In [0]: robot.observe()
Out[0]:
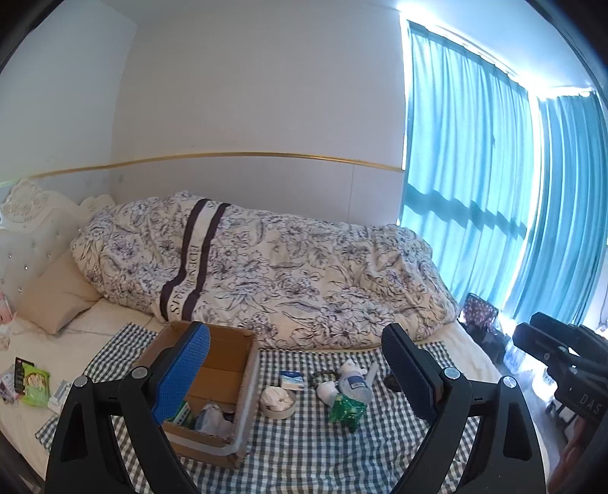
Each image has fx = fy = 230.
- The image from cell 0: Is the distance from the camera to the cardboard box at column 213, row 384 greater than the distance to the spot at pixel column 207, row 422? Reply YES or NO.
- YES
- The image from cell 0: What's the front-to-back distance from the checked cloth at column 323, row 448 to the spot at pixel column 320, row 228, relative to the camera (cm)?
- 61.7 centimeters.
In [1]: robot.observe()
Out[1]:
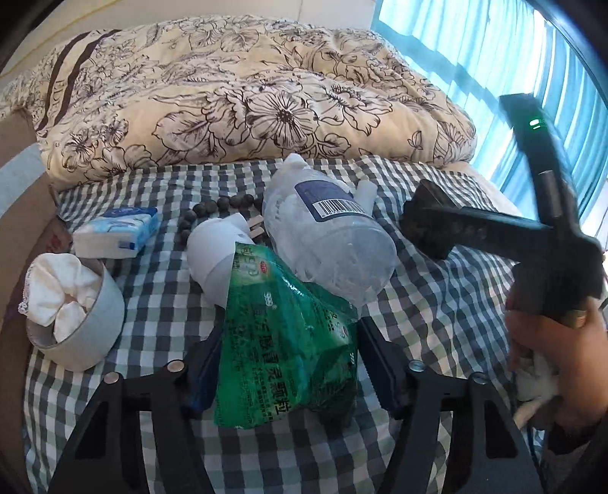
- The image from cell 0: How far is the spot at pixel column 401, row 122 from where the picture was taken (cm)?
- 116.0 centimeters from the camera.
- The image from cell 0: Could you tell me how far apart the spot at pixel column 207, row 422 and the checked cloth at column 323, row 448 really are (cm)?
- Roughly 23.7 centimeters.
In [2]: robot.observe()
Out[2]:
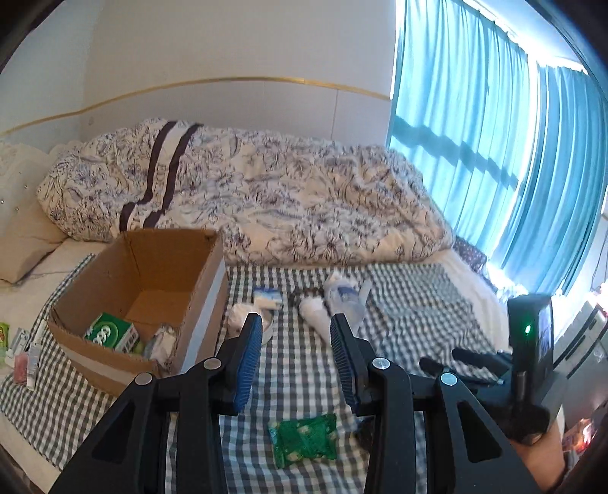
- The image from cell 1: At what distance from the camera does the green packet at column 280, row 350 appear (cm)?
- That's 7.3 centimeters.
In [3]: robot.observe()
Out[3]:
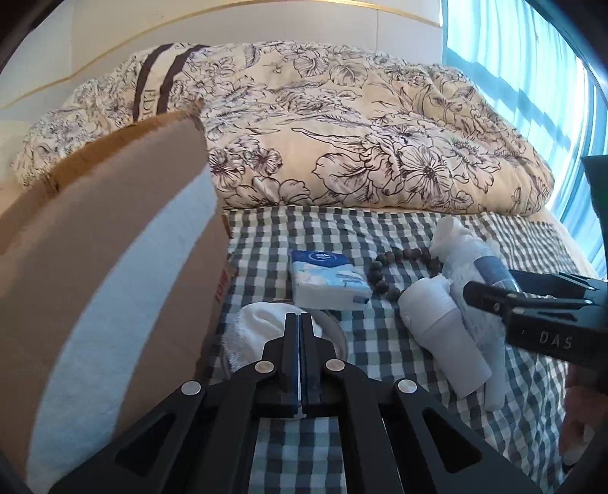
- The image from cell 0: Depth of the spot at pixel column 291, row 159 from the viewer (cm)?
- Roughly 127.1 centimeters from the viewpoint.
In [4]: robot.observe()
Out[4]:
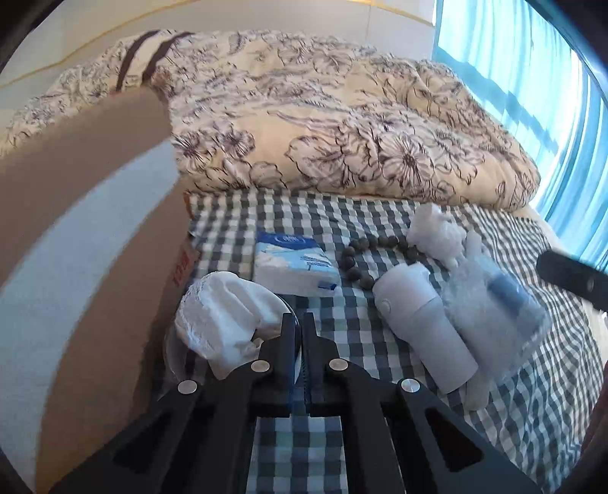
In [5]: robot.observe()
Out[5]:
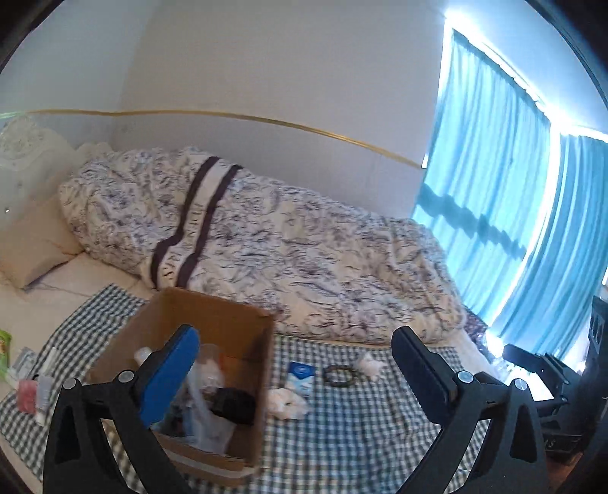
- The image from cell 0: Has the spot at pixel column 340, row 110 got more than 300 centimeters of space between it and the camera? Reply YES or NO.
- NO
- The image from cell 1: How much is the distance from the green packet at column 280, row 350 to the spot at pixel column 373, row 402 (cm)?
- About 7.7 centimeters.
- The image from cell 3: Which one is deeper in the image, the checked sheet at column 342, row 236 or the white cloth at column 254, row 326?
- The checked sheet is further.
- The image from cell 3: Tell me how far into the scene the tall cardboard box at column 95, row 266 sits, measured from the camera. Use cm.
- Roughly 5.3 centimeters from the viewpoint.
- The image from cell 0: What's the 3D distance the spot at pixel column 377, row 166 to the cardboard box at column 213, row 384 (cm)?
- Straight line: 136.0 centimeters.
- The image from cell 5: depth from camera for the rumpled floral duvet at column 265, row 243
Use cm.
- 77.1 centimeters from the camera.
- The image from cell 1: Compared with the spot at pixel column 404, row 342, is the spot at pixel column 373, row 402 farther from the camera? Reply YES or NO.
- NO
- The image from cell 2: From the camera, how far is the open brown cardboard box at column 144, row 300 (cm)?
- Around 43.1 centimeters.
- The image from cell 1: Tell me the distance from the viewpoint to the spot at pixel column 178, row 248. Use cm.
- The camera is 16.9 centimeters from the spot at pixel column 178, row 248.
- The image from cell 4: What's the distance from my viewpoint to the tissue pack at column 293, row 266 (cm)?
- It's about 14.2 centimeters away.
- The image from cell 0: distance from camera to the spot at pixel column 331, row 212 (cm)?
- I'd estimate 137.1 centimeters.
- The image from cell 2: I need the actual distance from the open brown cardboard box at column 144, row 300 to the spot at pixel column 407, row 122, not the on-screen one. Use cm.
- I get 161.1 centimeters.
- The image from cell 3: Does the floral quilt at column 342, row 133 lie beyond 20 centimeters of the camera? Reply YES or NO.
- YES
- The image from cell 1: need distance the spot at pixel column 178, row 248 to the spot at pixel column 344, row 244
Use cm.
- Roughly 13.3 centimeters in a straight line.
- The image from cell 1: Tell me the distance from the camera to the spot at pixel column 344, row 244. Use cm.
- Maybe 10.0 centimeters.
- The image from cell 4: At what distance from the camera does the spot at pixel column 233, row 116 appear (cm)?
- About 27.3 centimeters.
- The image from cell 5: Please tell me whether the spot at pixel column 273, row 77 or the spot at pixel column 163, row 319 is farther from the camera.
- The spot at pixel column 273, row 77 is farther.
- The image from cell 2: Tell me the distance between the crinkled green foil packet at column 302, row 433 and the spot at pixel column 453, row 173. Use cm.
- Looks like 181.4 centimeters.
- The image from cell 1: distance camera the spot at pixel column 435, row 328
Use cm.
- That's 14.0 centimeters.
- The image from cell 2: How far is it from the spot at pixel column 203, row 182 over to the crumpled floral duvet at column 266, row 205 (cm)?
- I get 26.8 centimeters.
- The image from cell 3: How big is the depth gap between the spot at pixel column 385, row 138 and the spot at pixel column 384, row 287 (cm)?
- The spot at pixel column 385, row 138 sits 6.7 centimeters further back.
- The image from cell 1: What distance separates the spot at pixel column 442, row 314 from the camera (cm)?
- Looks like 14.8 centimeters.
